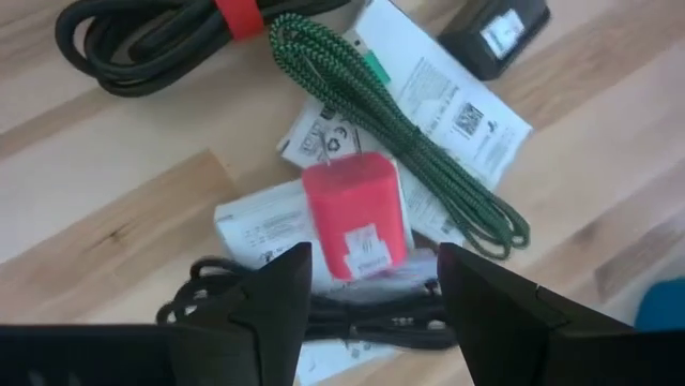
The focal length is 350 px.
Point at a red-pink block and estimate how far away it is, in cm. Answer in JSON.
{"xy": [353, 216], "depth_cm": 12.2}
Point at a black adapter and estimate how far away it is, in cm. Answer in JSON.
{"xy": [495, 31], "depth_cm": 15.5}
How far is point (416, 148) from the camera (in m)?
0.160
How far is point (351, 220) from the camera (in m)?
0.122
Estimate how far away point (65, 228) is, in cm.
15.4
